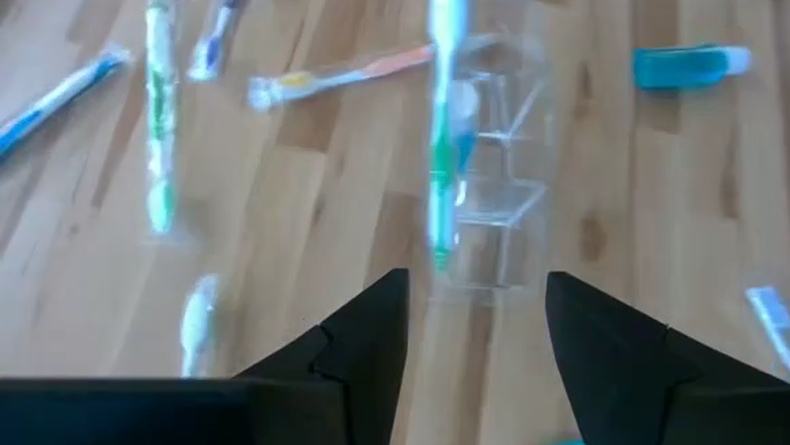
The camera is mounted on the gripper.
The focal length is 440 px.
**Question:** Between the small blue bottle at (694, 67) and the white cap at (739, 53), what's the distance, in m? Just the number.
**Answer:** 0.041

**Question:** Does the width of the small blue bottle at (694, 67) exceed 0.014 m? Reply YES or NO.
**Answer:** YES

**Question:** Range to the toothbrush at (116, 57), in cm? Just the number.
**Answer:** 31.3

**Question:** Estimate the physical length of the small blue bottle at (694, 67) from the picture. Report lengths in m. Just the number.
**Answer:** 0.096

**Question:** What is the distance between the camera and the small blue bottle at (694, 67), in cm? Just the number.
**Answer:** 34.8

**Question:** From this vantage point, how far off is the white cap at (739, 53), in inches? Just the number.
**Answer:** 13.9

